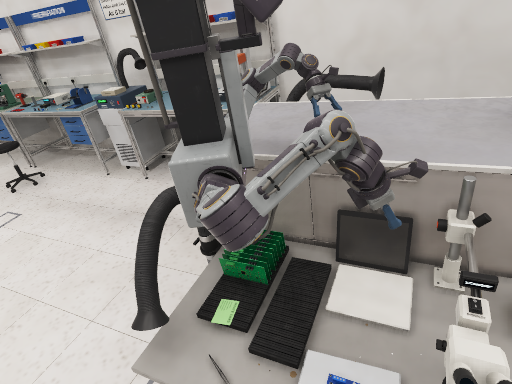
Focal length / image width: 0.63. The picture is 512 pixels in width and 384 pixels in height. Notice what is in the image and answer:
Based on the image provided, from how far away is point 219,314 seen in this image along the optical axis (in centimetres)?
113.3

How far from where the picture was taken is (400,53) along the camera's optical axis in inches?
110.45

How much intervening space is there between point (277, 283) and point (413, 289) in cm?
47.7

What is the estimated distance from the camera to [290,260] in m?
1.306

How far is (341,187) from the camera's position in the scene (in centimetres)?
120.6

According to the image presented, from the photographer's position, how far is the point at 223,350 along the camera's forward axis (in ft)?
3.416

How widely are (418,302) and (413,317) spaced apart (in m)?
0.066

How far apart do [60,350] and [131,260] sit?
79.4 cm

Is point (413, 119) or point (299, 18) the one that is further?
point (299, 18)

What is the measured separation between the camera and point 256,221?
1.581ft

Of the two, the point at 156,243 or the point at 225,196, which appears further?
the point at 156,243

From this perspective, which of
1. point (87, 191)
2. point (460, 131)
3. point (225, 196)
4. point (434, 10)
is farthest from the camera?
point (87, 191)

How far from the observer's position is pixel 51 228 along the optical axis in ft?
10.829

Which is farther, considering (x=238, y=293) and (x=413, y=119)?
(x=413, y=119)

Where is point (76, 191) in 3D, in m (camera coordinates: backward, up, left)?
(-3.951, 0.006, 2.175)

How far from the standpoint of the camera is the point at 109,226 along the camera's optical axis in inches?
124.54

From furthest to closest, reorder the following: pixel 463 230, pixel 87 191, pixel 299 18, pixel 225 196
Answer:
pixel 87 191 → pixel 299 18 → pixel 463 230 → pixel 225 196

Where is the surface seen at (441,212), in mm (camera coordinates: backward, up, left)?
(-1097, -69, -624)

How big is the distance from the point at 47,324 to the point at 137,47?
3.105 meters

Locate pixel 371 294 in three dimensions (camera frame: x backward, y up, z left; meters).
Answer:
(-1.116, -0.351, -0.395)

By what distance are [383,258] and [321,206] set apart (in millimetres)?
296

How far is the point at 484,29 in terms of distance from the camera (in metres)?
2.494

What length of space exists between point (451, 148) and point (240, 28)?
797 millimetres
